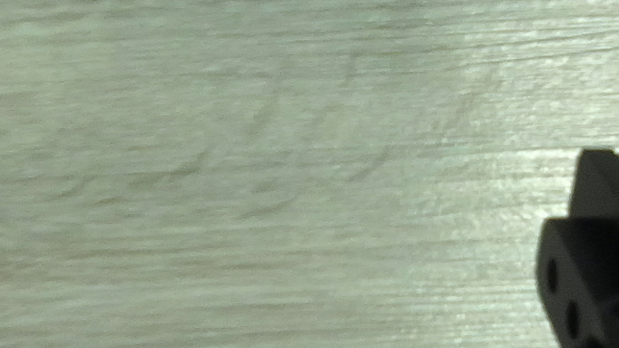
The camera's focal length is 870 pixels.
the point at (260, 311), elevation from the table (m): 0.000
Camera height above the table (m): 0.202
